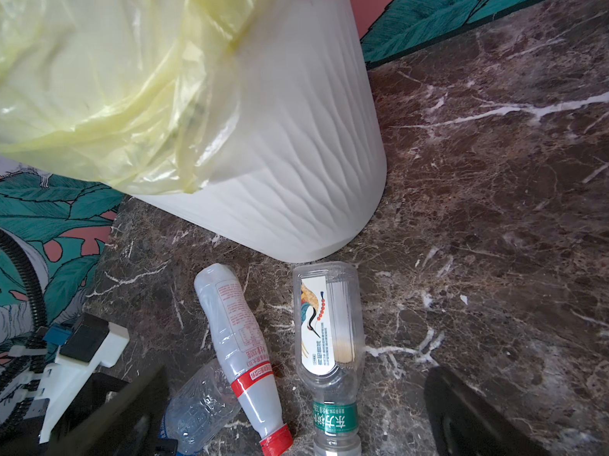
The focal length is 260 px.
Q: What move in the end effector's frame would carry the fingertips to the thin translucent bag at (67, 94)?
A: Measured from the fingertips in the end effector's frame, the thin translucent bag at (67, 94) lies 9.3 cm left, 8.7 cm up and 5.4 cm forward.
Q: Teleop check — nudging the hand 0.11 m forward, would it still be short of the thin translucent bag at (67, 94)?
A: No
